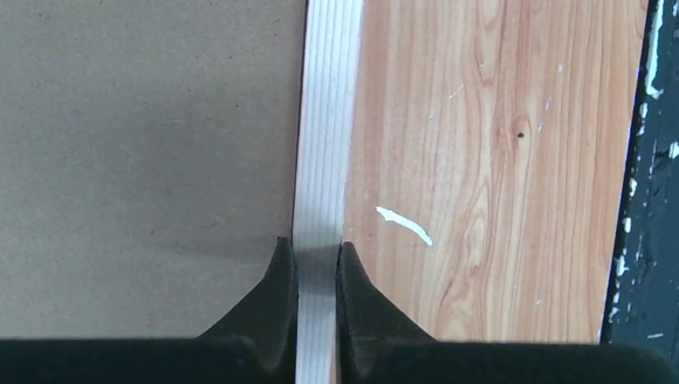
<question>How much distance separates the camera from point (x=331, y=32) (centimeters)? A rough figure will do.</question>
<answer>12</answer>
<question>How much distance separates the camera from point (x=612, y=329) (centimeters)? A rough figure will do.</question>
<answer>28</answer>
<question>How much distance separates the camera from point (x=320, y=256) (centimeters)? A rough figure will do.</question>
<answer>14</answer>
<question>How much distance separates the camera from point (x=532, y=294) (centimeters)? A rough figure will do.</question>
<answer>26</answer>
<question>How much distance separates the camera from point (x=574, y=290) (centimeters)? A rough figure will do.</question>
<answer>27</answer>
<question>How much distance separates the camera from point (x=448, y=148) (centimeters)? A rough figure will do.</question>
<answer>24</answer>
